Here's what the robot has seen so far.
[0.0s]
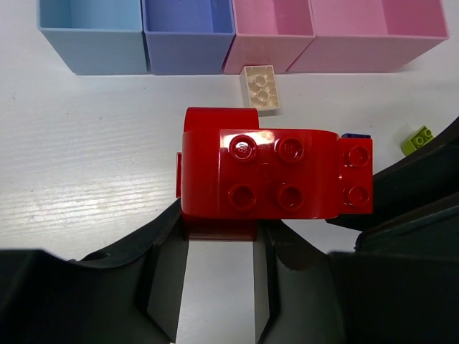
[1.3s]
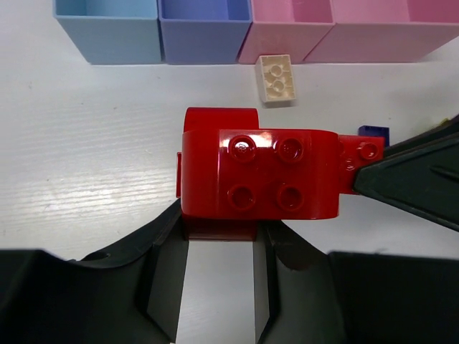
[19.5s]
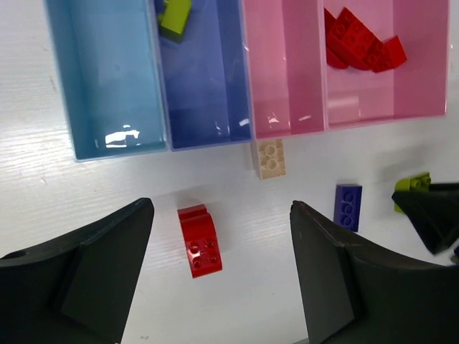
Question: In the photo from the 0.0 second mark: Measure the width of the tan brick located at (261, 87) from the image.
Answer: 1.4 inches

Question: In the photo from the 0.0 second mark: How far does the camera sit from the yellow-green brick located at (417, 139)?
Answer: 12.6 inches

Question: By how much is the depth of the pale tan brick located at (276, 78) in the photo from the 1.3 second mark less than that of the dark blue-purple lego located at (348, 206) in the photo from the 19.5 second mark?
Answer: 3.4 inches

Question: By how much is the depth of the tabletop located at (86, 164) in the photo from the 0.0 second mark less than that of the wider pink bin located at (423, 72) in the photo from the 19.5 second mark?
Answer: 2.1 inches

